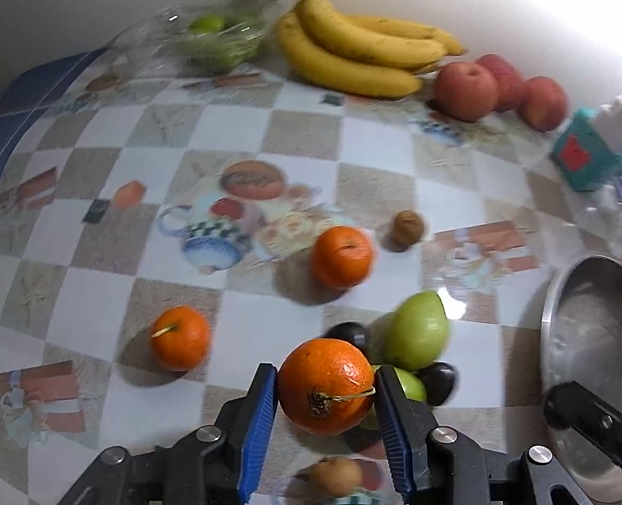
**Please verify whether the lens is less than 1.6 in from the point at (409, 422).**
Nope

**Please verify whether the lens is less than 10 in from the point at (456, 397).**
Yep

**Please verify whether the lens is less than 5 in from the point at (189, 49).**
Nope

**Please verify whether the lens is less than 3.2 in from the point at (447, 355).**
Nope

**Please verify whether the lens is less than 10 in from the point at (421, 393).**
Yep

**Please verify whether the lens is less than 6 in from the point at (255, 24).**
Nope

